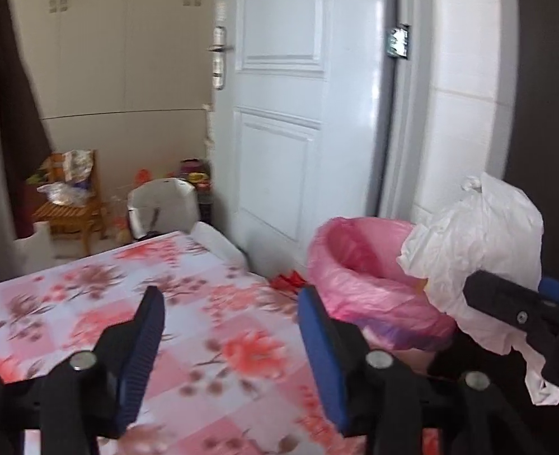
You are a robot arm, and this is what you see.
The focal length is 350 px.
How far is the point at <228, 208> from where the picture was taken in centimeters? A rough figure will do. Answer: 163
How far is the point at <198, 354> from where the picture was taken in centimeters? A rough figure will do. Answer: 35
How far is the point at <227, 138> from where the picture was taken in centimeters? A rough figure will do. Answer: 151
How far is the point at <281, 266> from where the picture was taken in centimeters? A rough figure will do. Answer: 137
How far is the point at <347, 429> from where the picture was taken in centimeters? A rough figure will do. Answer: 7
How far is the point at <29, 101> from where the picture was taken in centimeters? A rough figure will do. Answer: 59
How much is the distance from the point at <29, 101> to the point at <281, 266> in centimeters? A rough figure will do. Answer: 106
